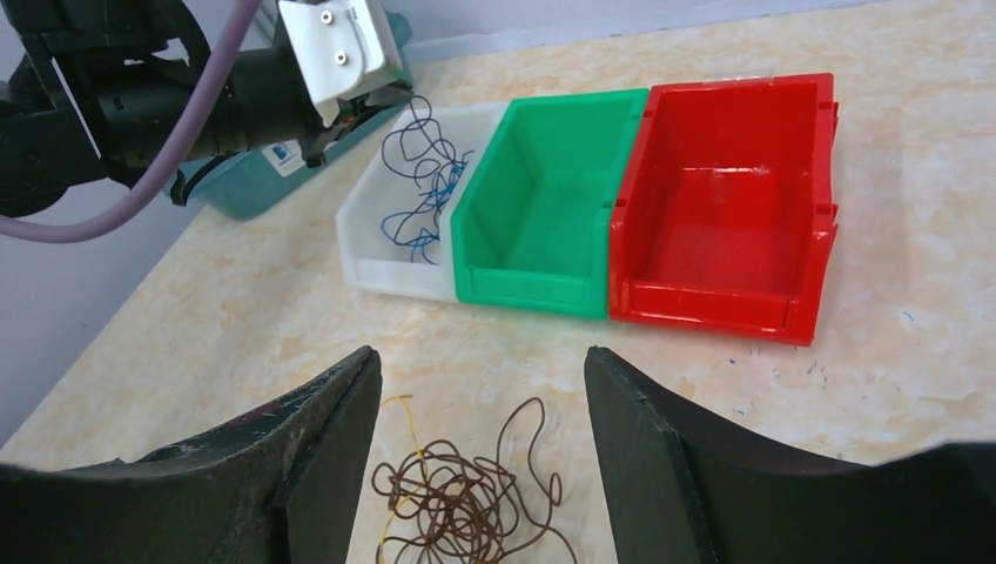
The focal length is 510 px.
Pushing it toward the image centre, which direction does the red plastic bin near <724, 214> go: left or right? left
Is a left pan the correct fix for the red plastic bin near <724, 214> being off-centre? no
